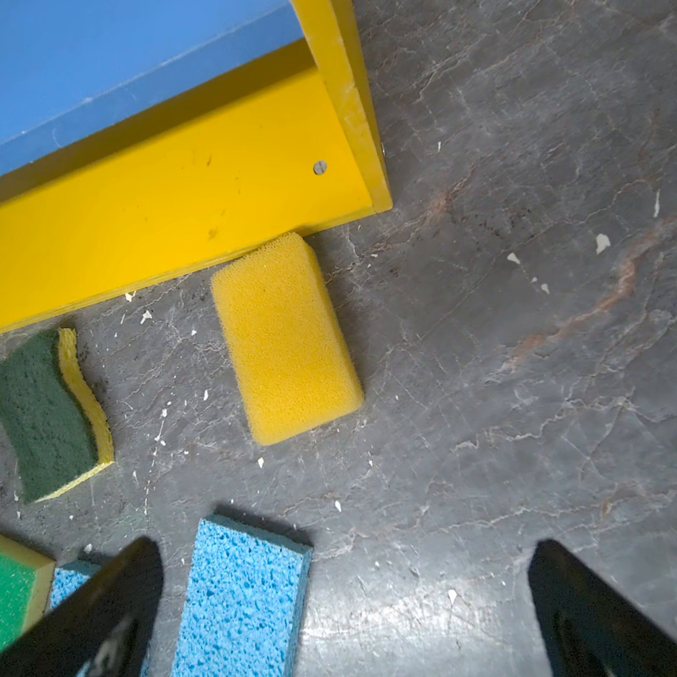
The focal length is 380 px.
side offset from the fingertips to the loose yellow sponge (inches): left: 1.6
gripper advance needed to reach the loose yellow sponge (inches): 5.8
